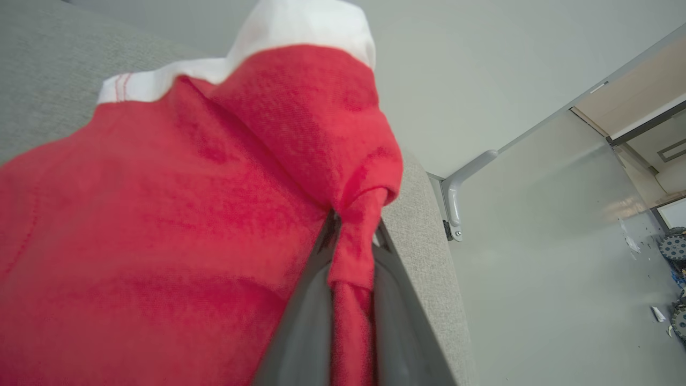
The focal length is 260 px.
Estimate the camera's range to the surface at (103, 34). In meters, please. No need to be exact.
It's roughly 0.18 meters from the lens.
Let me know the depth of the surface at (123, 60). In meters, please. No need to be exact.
Approximately 0.17 meters.
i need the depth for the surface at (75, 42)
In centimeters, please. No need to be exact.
It's 16 centimeters away.
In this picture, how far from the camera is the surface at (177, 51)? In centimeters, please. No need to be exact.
Looks like 21 centimeters.
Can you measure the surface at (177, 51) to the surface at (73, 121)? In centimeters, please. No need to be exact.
That's roughly 10 centimeters.
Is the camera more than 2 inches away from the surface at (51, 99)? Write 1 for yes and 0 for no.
1
